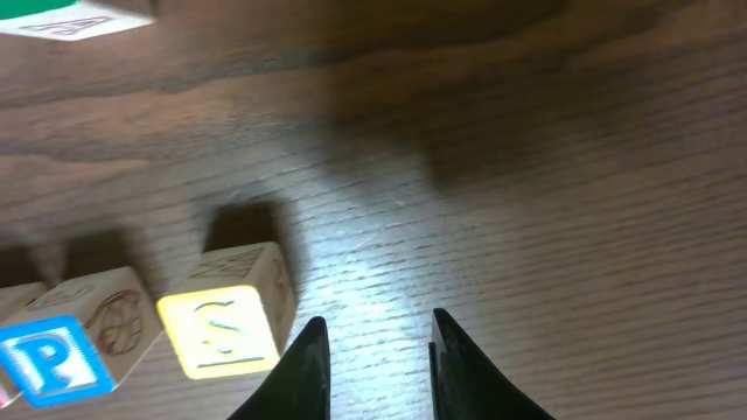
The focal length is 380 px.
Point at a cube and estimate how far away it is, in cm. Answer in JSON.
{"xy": [227, 313], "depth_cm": 11.0}
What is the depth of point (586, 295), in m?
0.140
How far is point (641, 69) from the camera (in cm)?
11.5
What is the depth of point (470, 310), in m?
0.143
